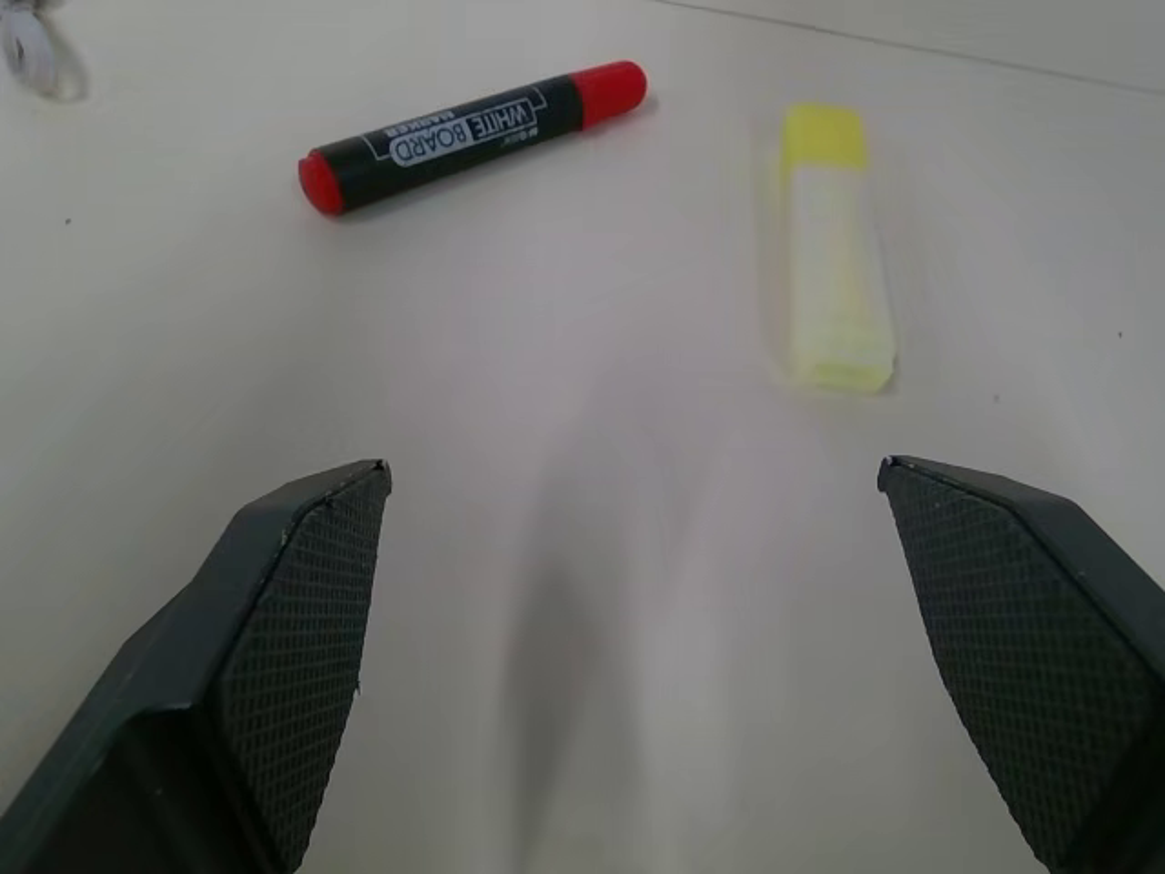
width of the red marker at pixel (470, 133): 0.7 inches.
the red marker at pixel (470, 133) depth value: 8.4 inches.
